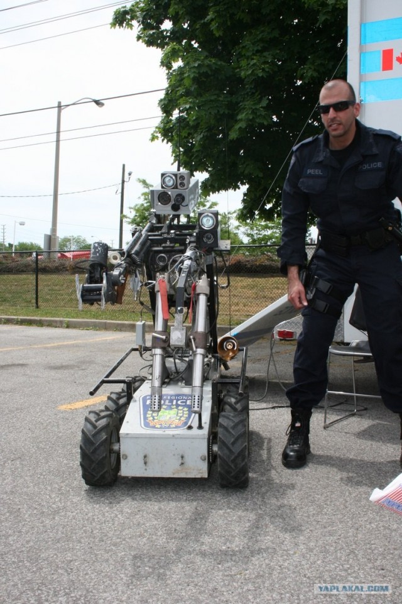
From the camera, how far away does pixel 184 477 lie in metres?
3.07

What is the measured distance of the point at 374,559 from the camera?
92.6 inches

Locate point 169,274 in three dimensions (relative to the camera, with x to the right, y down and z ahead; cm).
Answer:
(-19, -16, 349)

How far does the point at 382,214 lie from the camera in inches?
134

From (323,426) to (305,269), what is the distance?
1.39 m

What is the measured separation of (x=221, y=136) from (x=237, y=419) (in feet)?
24.9

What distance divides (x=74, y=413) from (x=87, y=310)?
954 cm

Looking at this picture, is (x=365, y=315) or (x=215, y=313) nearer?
(x=365, y=315)

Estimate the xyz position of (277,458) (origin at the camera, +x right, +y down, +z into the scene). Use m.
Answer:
(0.48, 0.97, 3.65)

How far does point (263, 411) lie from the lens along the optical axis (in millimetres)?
4891

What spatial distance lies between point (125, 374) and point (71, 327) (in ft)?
18.9

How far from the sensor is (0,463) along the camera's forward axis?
3594mm

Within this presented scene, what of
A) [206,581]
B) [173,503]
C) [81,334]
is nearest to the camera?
[206,581]

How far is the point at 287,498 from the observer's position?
3.00 meters

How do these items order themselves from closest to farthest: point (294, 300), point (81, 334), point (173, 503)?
1. point (173, 503)
2. point (294, 300)
3. point (81, 334)

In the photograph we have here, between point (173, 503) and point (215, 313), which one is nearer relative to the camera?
point (173, 503)

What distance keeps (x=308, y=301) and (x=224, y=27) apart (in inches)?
303

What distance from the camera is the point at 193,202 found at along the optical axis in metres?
3.85

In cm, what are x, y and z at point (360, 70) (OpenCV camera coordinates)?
(133, -192, 489)

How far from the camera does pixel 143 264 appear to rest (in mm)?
3617

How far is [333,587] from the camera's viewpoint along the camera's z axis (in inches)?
84.5

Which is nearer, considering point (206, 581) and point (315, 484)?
point (206, 581)

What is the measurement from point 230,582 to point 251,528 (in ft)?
1.59
